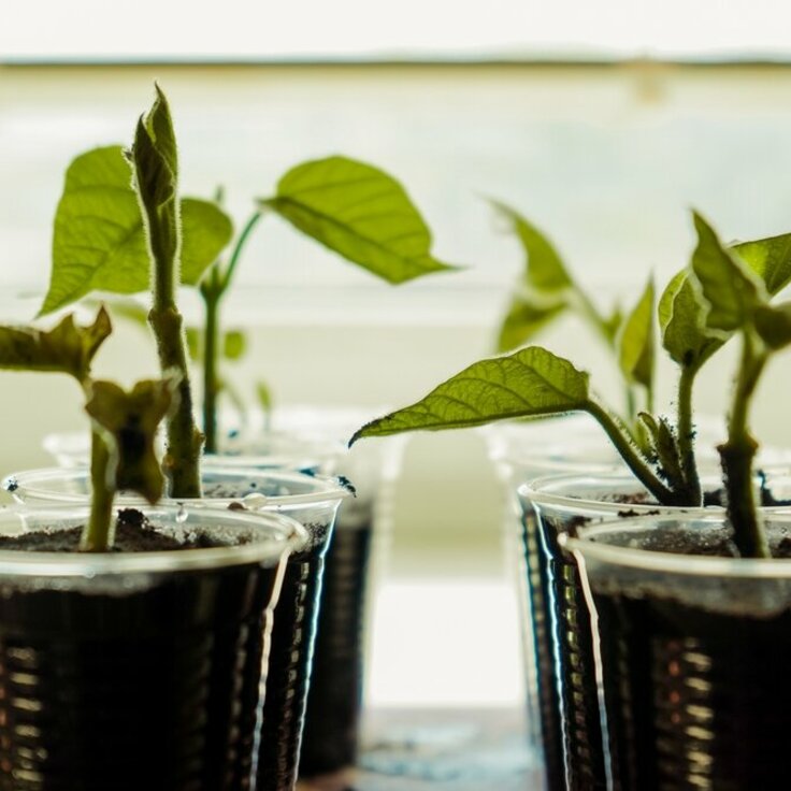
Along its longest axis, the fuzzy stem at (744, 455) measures 4.2 centimetres.
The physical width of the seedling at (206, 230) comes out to 9.2 centimetres.
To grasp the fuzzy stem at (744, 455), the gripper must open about 0.6 centimetres.
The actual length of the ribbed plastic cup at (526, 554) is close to 9.5 centimetres.
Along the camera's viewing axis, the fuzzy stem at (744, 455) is 29.4 centimetres out.
